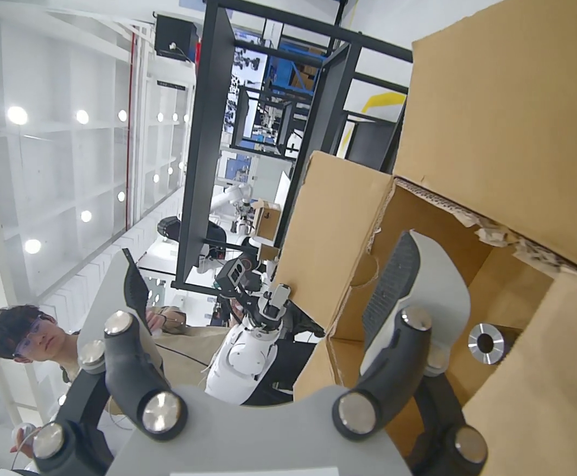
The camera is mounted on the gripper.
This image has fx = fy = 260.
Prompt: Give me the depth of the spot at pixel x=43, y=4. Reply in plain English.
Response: 6.7ft or so.

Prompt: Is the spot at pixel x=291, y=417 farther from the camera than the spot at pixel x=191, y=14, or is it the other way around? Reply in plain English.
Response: the spot at pixel x=191, y=14

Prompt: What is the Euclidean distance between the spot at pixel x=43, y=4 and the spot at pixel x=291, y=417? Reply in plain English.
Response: That's roughly 12.6ft.

